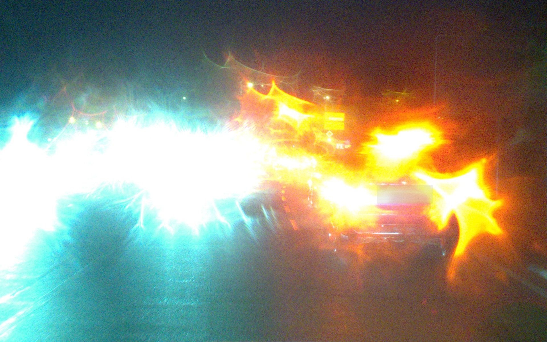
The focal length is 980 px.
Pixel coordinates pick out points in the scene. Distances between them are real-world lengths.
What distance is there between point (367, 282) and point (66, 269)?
12.6 ft

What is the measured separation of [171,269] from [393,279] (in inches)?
114

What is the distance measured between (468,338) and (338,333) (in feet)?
3.67

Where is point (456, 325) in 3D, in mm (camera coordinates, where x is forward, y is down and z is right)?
(9081, 1460, 1720)

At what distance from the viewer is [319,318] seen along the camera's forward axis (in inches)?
359

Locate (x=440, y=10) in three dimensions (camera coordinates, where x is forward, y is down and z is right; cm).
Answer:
(3133, -500, 541)

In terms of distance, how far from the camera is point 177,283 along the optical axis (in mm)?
11294

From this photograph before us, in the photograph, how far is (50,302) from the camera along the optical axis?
994cm

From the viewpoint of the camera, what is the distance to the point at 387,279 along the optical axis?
12.7m

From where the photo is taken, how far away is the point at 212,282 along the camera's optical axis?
11527 millimetres

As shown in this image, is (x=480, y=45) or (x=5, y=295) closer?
(x=5, y=295)

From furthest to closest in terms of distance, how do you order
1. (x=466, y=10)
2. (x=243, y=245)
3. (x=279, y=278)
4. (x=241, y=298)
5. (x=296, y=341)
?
(x=466, y=10) > (x=243, y=245) > (x=279, y=278) > (x=241, y=298) > (x=296, y=341)

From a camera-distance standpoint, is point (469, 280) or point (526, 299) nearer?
point (526, 299)

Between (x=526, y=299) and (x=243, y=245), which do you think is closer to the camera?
(x=526, y=299)

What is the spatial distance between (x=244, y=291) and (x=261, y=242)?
6002 mm

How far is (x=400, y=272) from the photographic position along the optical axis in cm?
1271

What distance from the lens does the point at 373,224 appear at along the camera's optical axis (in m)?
12.8

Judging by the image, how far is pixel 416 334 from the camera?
333 inches

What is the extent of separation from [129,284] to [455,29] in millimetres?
22047

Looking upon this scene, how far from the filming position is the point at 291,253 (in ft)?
48.7

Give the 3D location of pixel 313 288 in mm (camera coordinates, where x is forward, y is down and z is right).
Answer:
(11031, 1359, 475)

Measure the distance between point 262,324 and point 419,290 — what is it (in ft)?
9.76

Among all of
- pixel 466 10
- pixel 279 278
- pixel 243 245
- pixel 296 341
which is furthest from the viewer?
pixel 466 10
